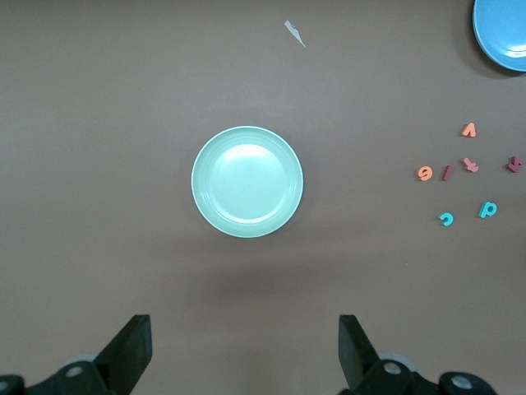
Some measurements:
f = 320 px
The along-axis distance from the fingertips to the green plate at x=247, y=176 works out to 42.3 centimeters.
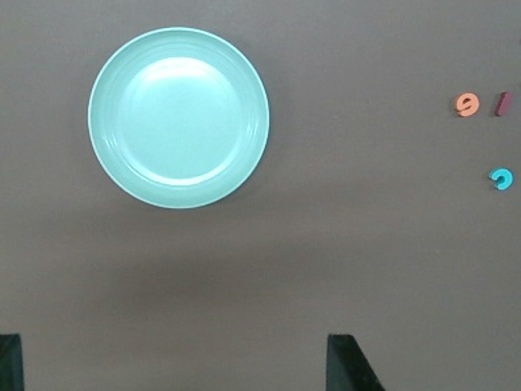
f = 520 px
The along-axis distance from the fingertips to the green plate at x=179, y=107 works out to 42.3 centimeters.
